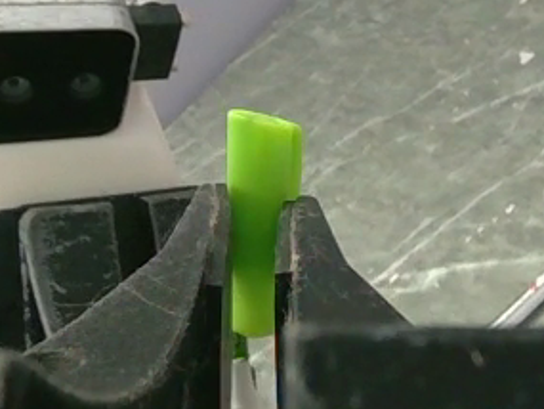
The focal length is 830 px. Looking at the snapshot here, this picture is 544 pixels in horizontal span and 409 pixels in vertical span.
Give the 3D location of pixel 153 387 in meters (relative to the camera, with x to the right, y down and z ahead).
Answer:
(-0.010, 0.015, 0.073)

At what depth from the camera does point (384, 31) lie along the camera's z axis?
70.5cm

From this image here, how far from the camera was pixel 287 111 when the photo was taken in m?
0.711

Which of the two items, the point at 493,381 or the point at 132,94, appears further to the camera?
the point at 132,94

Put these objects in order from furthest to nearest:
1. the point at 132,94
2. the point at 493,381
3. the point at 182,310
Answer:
the point at 132,94 > the point at 182,310 > the point at 493,381

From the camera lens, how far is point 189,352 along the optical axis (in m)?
0.093

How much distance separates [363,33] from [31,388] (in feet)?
2.307

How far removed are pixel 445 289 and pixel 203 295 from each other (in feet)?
1.328

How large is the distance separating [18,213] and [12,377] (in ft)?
0.586

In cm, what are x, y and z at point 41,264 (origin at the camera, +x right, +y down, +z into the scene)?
(-5.5, 1.4, 20.3)

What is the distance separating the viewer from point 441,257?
507 mm

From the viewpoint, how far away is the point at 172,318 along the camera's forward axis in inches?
3.60

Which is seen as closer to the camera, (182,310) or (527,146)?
(182,310)

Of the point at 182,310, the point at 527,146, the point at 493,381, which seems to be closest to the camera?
the point at 493,381

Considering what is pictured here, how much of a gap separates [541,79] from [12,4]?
0.430 m

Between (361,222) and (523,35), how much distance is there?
0.185 metres

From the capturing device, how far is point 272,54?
0.789 m

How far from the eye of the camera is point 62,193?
0.227m

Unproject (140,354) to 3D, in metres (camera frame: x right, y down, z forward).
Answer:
(-0.012, 0.014, 0.081)

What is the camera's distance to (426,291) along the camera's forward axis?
0.498 meters

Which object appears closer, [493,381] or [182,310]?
[493,381]

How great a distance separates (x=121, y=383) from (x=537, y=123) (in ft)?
1.635

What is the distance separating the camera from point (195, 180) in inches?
28.61
